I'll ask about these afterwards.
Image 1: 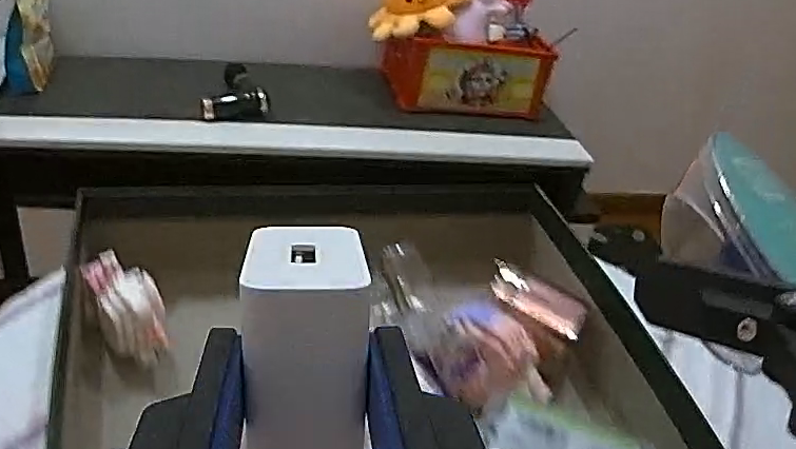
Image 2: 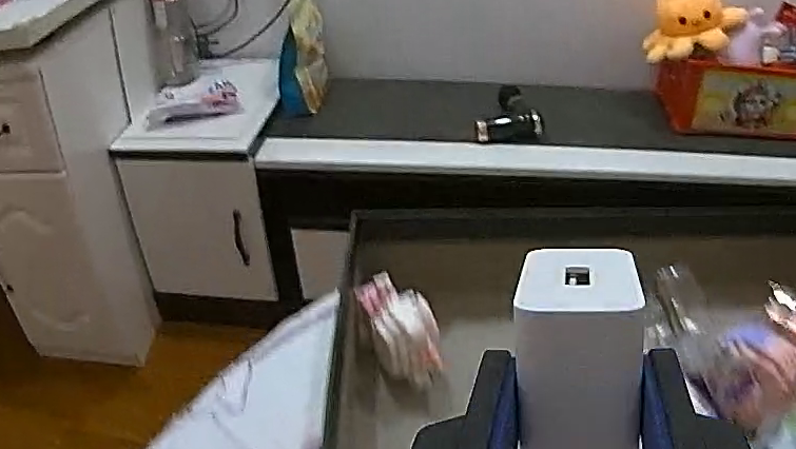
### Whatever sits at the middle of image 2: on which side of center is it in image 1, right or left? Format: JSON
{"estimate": "left"}

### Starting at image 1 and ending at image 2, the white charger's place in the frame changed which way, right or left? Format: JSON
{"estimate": "right"}

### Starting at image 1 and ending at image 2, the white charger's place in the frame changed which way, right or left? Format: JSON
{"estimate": "right"}

